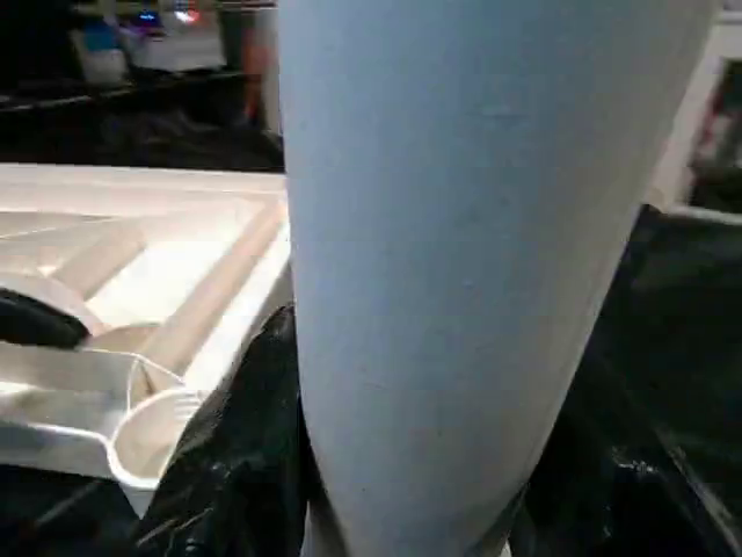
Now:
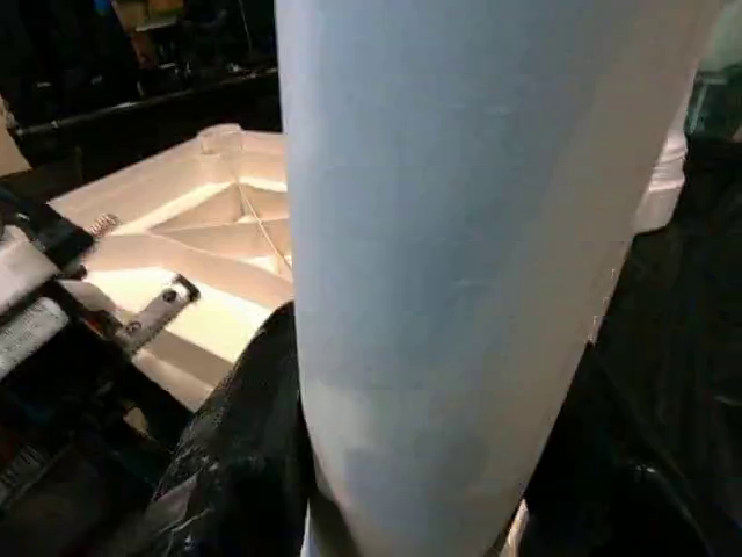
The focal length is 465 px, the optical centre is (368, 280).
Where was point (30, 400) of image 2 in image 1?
out of view
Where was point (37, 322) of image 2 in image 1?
out of view
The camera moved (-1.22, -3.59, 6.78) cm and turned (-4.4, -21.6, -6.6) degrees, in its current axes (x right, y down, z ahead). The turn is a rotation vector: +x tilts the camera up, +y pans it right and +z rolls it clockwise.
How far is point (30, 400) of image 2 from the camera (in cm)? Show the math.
In image 1: out of view, so can't triangulate
Depth: about 18.7 cm
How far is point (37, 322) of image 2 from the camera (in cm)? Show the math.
In image 1: out of view, so can't triangulate
Depth: about 17.7 cm
